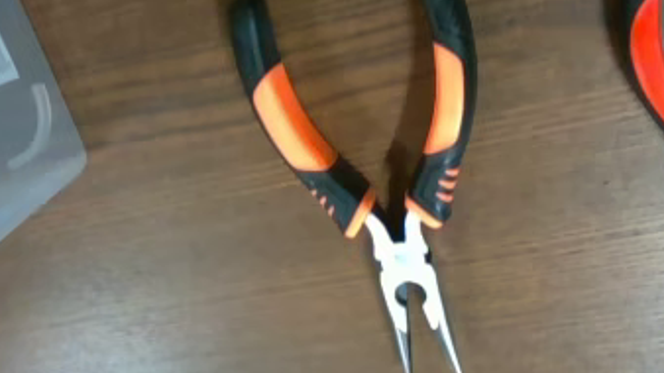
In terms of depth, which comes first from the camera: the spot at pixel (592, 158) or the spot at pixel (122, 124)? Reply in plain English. The spot at pixel (592, 158) is closer.
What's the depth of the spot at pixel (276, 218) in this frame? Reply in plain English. Estimated at 25.4 centimeters.
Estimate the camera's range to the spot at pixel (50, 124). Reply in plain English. Somewhere near 24.2 centimeters.
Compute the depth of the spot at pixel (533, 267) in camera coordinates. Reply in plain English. It's about 23.8 centimeters away.
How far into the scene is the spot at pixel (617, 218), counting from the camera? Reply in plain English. The camera is 22.2 centimeters from the spot at pixel (617, 218).
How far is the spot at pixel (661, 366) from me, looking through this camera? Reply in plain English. Maybe 24.3 centimeters.
